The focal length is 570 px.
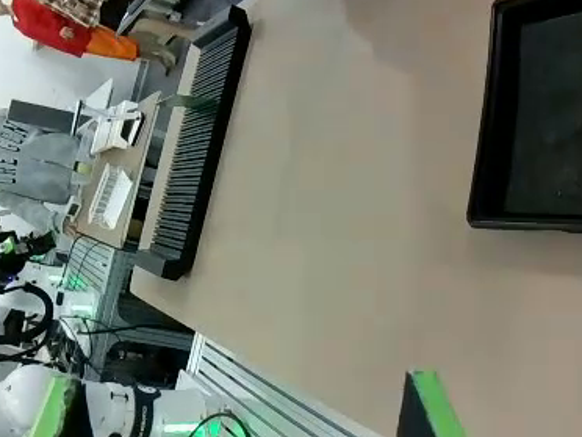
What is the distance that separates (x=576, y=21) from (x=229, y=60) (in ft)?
2.130

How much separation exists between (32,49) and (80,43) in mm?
903

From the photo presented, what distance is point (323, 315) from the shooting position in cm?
57.7

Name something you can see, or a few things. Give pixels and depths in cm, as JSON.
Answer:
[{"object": "tray", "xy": [560, 97], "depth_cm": 37.7}, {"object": "rack", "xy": [193, 137], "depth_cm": 99.9}]

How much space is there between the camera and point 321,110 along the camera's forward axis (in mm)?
682

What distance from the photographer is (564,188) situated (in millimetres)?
360

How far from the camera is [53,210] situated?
305.5 cm

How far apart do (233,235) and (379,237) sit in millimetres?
314

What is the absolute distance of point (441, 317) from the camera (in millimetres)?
441

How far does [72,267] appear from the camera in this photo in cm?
264.6

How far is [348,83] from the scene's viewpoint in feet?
2.113

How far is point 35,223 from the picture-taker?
2.995 meters

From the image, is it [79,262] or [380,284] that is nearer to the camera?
[380,284]

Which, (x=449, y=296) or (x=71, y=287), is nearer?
(x=449, y=296)

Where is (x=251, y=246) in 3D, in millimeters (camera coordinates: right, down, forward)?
(-53, 38, 751)

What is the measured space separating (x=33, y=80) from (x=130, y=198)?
146.87 inches

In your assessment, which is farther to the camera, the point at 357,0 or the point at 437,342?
the point at 357,0

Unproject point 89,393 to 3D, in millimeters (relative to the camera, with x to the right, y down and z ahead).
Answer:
(-363, 322, 946)
